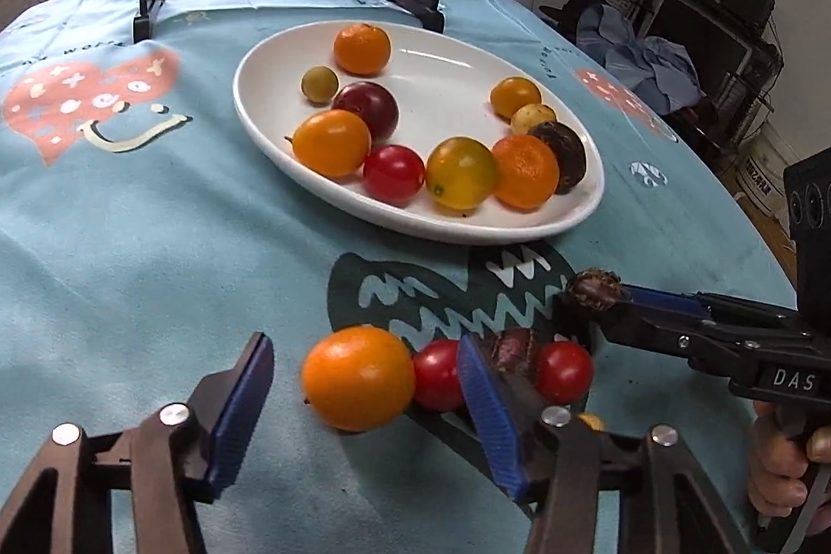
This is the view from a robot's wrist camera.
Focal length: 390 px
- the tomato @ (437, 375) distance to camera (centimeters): 13.4
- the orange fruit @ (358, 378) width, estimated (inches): 1.5
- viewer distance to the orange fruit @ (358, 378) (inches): 4.8
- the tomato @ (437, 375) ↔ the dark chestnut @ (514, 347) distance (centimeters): 3.0
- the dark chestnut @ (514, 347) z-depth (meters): 0.134
